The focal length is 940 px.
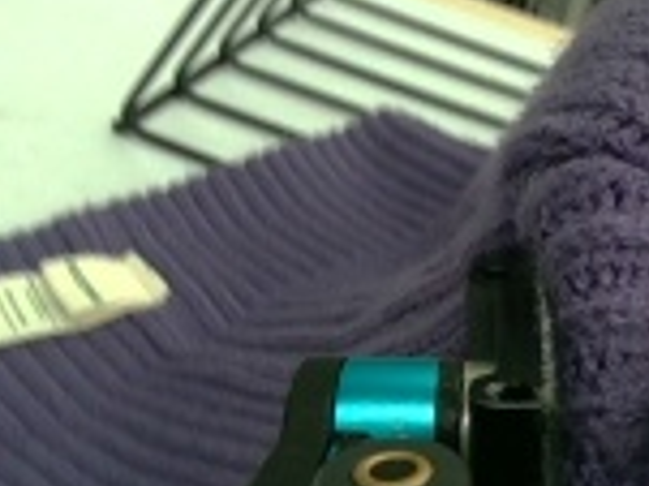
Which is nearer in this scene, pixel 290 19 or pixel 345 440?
pixel 345 440

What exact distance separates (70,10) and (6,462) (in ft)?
0.786

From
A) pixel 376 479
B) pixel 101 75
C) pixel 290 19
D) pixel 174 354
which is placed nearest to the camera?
pixel 376 479

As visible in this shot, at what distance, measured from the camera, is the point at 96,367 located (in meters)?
0.219

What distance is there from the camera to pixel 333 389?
0.085m

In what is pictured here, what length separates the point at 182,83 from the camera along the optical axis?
354 mm

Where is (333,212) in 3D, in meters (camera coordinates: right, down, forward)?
(0.004, -0.009, 0.277)

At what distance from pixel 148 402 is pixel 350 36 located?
24.4 cm

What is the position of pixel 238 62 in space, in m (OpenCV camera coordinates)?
(-0.031, -0.070, 0.379)

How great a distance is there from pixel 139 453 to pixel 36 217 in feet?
0.354

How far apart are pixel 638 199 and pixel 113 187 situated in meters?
0.225

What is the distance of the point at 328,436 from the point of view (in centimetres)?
8.1

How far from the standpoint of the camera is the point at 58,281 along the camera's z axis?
0.766 feet

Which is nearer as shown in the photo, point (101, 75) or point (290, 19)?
point (101, 75)

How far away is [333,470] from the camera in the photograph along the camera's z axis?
6.9 cm

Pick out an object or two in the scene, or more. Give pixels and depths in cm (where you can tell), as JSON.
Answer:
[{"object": "knit", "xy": [629, 277], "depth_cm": 9.2}, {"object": "black wire rack", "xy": [328, 10]}]

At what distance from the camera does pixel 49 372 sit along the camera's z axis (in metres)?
0.216

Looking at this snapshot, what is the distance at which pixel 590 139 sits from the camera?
103 mm
